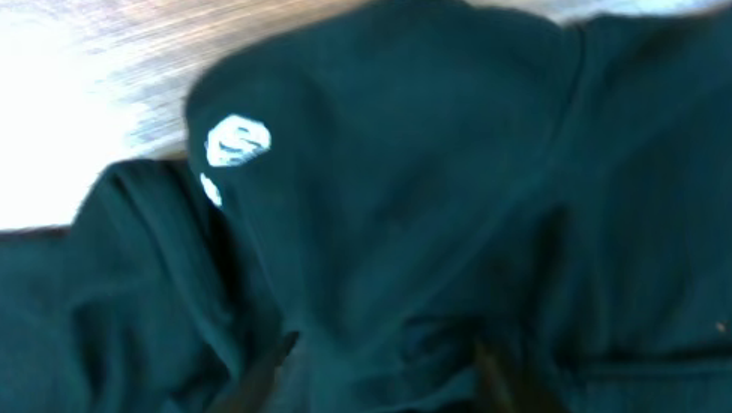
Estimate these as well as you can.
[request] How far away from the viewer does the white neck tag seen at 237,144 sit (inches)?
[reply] I'd say 6.4 inches.
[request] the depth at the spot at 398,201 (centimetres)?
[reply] It's roughly 19.3 centimetres from the lens.
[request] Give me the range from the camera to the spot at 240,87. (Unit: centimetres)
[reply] The spot at 240,87 sits about 17.1 centimetres away.
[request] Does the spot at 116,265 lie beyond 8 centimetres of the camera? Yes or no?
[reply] Yes
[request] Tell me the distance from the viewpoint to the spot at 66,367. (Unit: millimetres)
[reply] Estimated at 188 millimetres.
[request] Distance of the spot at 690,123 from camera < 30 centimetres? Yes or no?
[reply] Yes
